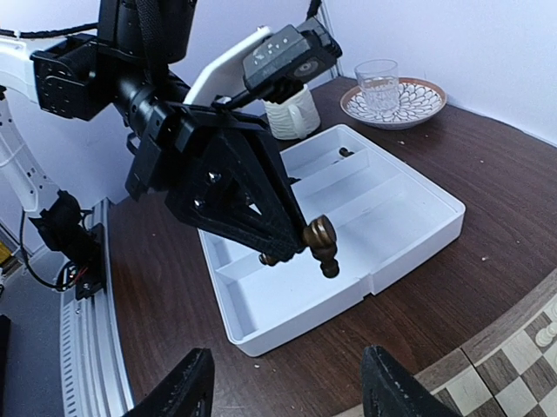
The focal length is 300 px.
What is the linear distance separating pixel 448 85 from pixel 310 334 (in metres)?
0.546

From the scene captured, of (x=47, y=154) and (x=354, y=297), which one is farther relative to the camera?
(x=47, y=154)

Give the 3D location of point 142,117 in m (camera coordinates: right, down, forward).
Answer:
(-0.098, -0.062, 0.185)

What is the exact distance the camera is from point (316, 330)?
279mm

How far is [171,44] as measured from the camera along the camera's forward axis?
172 millimetres

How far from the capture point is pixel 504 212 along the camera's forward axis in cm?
29.8

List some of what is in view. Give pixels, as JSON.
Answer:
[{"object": "glass", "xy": [390, 98]}]

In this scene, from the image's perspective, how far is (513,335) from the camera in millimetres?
181

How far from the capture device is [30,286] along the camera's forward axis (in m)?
0.486

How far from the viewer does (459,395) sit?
168 mm

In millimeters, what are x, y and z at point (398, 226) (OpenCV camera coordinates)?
(139, 24, 337)

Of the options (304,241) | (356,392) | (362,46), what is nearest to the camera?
(304,241)

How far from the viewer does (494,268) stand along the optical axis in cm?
25.6

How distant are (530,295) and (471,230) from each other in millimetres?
116

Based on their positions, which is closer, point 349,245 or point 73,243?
point 349,245

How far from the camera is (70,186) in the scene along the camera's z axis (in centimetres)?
59.1

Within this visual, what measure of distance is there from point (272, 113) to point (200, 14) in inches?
12.44

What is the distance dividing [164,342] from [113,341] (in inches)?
3.67
